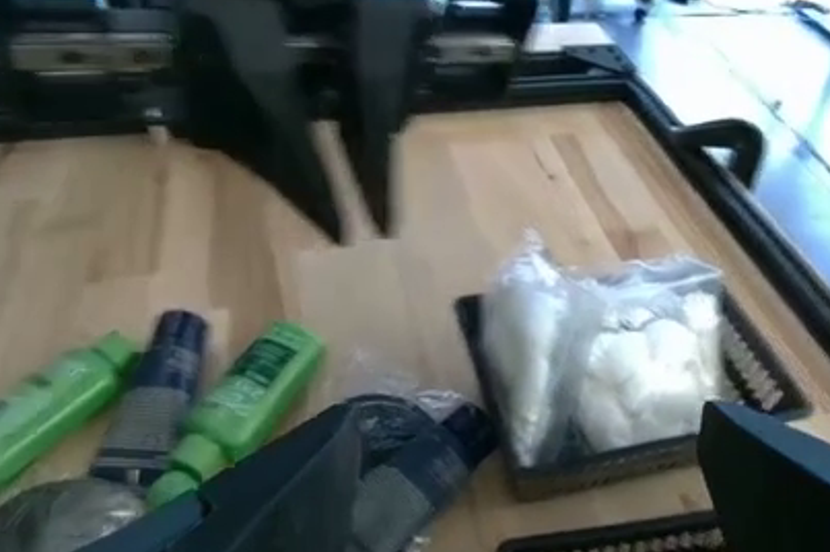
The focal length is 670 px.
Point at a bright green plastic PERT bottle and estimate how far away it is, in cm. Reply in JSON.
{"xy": [9, 433], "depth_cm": 31.7}
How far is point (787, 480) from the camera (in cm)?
8.1
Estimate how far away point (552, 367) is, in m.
0.305
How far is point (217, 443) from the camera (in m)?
0.325
